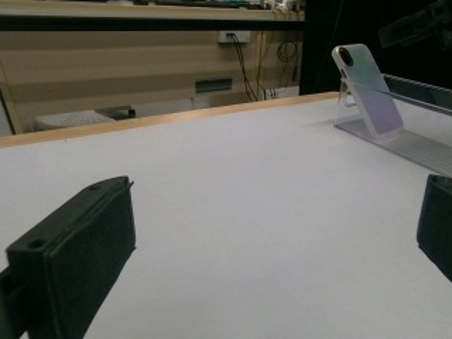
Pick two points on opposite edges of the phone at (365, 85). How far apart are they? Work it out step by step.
Real span ≈ 14.6 cm
Edge pixels: (346, 46), (390, 134)
Span in pixels = √((390 - 346)² + (134 - 46)²) = 98 px
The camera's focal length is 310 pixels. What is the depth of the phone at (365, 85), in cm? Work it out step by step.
Depth = focal length · real span / span in pixels = 310 · 14.6 / 98 = 46.2 cm
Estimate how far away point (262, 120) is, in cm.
47.9
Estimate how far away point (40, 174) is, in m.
0.31
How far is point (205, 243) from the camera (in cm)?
23.4
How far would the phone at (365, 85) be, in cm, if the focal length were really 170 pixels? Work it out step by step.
Depth = focal length · real span / span in pixels = 170 · 14.6 / 98 = 25.3 cm
